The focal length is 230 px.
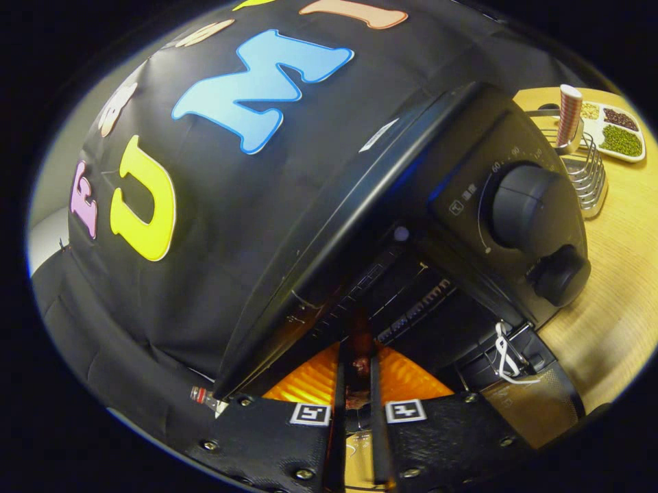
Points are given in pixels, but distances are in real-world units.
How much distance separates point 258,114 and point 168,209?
0.304 meters

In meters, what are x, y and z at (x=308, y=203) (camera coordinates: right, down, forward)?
(-0.040, -0.092, 0.409)

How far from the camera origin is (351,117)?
33.5cm

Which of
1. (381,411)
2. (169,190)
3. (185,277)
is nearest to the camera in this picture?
(381,411)

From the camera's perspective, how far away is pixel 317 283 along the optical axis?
0.068m

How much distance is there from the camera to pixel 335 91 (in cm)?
31.5

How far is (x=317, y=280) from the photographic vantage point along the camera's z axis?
6.7 cm

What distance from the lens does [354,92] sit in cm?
31.3

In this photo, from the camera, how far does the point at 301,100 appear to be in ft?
1.070

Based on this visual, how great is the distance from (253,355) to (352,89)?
17.95 inches

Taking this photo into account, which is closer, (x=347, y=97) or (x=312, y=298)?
(x=312, y=298)

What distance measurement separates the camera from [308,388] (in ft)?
0.260

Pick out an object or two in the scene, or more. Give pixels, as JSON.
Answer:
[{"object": "wire rack", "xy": [587, 174]}]

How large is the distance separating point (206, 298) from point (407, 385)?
0.568m

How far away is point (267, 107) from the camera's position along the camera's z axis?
33.2 cm

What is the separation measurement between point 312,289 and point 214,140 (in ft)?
1.496

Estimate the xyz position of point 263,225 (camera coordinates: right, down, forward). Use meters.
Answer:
(-0.132, -0.048, 0.428)
